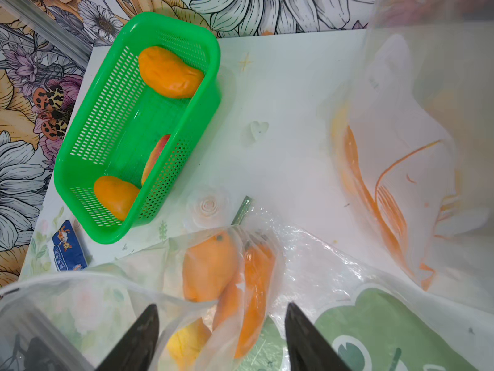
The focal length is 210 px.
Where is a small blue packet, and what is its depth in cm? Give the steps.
Position in the image: (68, 247)
Endpoints: (53, 251), (79, 242)
Apparent size = √((79 - 53)² + (251 - 242)²) = 28 px
True size ≈ 6.1 cm
Distance from the camera = focal length · true size / apparent size = 210 · 6.1 / 28 = 45.8 cm
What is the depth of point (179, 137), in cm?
33.0
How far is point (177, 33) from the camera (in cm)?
36.1
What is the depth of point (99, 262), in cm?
47.1
